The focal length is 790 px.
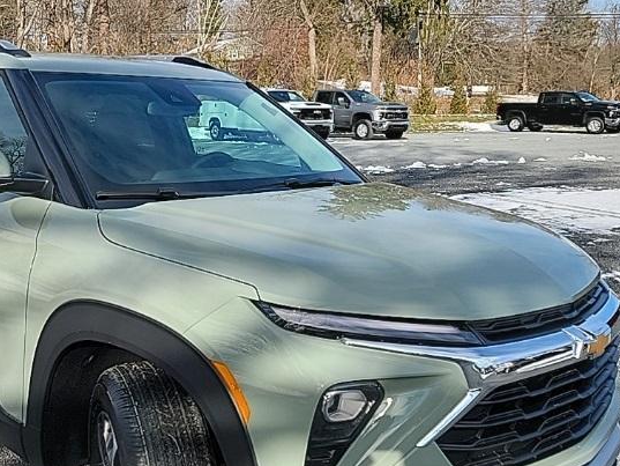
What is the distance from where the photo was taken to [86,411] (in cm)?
251

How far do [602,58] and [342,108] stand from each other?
41496 mm

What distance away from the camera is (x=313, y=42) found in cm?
4434

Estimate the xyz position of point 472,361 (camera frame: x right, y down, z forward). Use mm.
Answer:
(379, 298, 1939)

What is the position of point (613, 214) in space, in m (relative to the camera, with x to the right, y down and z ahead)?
(3.78, -0.26, 10.30)

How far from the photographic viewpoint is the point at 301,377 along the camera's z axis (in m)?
1.86

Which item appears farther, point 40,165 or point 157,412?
point 40,165

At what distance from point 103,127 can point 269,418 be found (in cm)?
140

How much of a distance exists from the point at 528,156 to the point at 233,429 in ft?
61.4

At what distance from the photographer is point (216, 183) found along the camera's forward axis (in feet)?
9.18

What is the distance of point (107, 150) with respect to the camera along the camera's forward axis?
107 inches

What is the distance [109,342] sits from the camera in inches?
85.0

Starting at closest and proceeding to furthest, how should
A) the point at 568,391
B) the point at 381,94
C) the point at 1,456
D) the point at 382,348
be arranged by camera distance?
the point at 382,348 → the point at 568,391 → the point at 1,456 → the point at 381,94

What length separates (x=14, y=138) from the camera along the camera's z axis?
9.08ft

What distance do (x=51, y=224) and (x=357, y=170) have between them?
1560 millimetres

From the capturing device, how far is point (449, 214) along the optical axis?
9.21 feet

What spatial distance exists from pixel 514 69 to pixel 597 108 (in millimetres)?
28438

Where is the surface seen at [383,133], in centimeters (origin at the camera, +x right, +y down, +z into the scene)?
(243, -332, 2640)

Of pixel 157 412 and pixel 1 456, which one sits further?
pixel 1 456

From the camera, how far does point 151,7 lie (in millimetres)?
20575

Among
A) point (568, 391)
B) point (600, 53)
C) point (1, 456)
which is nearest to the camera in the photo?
point (568, 391)

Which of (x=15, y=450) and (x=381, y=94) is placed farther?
(x=381, y=94)

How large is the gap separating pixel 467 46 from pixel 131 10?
37675mm
